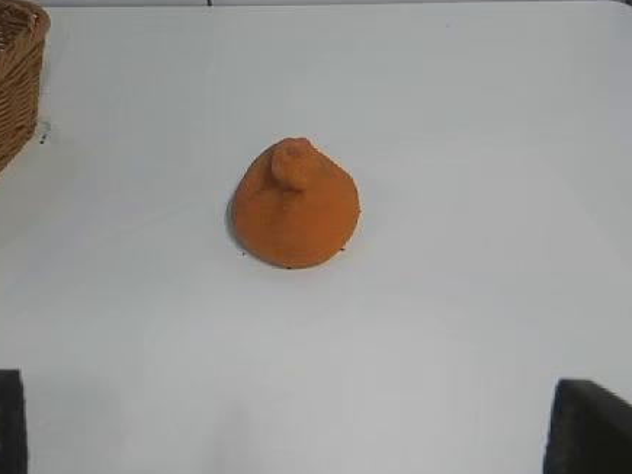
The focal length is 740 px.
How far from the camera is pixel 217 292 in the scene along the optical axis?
0.46m

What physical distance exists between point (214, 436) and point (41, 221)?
20.8 cm

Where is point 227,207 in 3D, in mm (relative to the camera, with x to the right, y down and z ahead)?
(-61, -20, 506)

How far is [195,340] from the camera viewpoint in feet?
1.41

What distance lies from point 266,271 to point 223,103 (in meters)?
0.18

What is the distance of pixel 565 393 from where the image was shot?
0.12m

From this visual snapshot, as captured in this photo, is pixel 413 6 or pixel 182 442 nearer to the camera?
pixel 182 442

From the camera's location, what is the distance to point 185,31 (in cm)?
66.1

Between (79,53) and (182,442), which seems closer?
(182,442)

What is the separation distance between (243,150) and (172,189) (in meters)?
0.06

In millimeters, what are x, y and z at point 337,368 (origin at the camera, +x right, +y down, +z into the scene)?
(12, 73, 416)

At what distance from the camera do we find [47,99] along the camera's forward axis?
594mm

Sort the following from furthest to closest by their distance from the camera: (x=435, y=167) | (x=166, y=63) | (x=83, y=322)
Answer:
1. (x=166, y=63)
2. (x=435, y=167)
3. (x=83, y=322)

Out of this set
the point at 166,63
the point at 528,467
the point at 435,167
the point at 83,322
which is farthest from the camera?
the point at 166,63

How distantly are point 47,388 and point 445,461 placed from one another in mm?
218

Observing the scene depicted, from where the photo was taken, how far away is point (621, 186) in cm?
51.2

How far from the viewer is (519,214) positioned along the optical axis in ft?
1.62

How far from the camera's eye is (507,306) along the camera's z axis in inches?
17.48

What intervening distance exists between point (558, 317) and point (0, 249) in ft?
1.15

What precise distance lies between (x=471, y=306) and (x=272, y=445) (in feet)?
0.48

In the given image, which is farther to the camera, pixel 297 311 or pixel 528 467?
pixel 297 311

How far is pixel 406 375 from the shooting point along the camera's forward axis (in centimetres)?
41.2

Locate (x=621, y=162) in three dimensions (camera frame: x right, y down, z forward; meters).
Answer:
(0.211, -0.052, 0.529)
